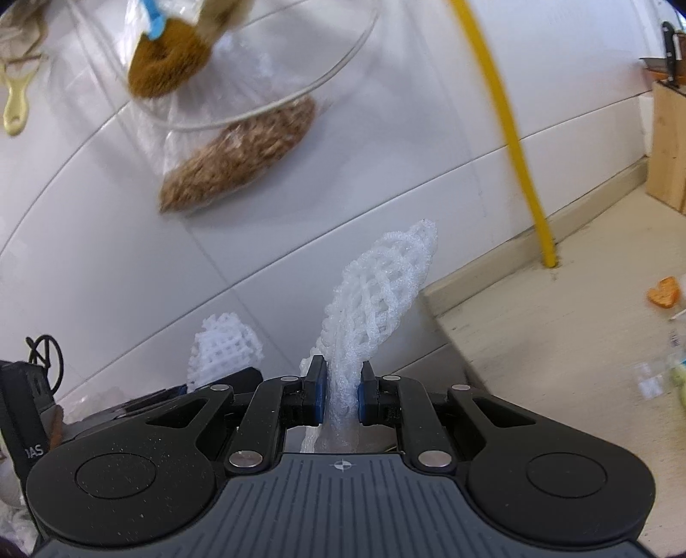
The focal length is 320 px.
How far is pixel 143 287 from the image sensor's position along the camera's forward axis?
1.110 feet

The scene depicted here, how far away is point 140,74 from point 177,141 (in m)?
0.082

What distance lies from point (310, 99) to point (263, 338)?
0.293 m

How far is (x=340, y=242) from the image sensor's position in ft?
1.198

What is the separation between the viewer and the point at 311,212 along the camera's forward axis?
1.119 ft

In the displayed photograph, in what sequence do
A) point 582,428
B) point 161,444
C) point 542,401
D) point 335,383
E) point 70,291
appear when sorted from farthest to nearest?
point 70,291, point 542,401, point 582,428, point 335,383, point 161,444

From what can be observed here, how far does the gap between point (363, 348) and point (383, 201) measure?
272 mm

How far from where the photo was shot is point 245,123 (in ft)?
0.824

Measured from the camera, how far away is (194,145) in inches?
10.09

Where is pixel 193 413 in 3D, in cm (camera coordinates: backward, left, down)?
(-7.9, 4.2, 3.4)

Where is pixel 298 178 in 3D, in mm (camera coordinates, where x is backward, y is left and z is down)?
(-319, 48, -118)

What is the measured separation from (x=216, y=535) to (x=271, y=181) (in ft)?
1.059

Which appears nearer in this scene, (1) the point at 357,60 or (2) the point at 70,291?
(1) the point at 357,60

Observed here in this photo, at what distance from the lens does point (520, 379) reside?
0.294m

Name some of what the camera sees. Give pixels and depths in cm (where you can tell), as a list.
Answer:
- brush [172, 73]: 19.2 cm
- orange peel [663, 292]
- beige counter [536, 344]: 31.4 cm

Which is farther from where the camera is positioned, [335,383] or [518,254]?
[518,254]

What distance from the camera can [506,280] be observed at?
0.409 metres

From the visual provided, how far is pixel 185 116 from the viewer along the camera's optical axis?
0.801 feet
